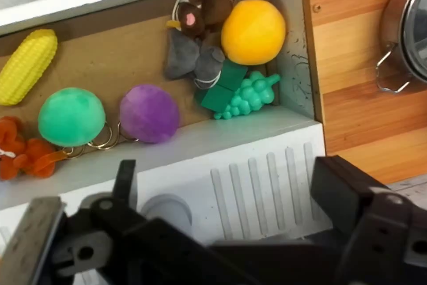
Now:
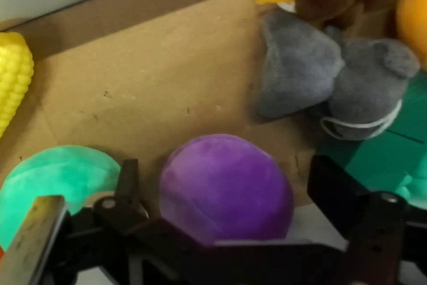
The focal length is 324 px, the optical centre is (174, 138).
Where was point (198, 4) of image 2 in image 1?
[140, 22]
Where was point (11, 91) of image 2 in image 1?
[47, 58]
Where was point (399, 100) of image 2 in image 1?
[219, 71]
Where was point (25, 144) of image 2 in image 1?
[45, 87]
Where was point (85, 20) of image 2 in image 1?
[83, 25]
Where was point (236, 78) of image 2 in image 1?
[157, 58]
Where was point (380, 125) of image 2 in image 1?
[213, 81]
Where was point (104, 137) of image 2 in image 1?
[90, 85]
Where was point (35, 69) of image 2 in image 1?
[55, 47]
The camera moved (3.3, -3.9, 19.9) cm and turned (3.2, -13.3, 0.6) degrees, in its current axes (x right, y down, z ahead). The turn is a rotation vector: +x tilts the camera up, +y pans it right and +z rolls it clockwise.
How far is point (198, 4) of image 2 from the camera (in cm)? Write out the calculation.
Match in image 1: (140, 22)
Lens distortion: small
Corrected for the turn = (140, 22) rotated by (-3.2, 13.3, -0.6) degrees = (214, 42)
Shift in y = 42 - 4 = 38 px
Pixels from centre = 42 - 138 = -96 px
Depth = (focal length * move down - pixels from centre * move ahead) / shift = (324 * (-3.9) - (-96) * 19.9) / 38 = (-1263.6 - (-1910.4)) / 38 = 646.8 / 38 = 17.0 cm
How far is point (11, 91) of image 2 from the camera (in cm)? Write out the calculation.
Match in image 1: (47, 58)
Lens distortion: small
Corrected for the turn = (47, 58) rotated by (-3.2, 13.3, -0.6) degrees = (128, 82)
Shift in x = 128 - 11 = 117 px
Pixels from centre = 128 - 174 = -46 px
Depth = (focal length * move right - pixels from centre * move ahead) / shift = (324 * 3.3 - (-46) * 19.9) / 117 = (1069.2 - (-915.4)) / 117 = 1984.6 / 117 = 17.0 cm
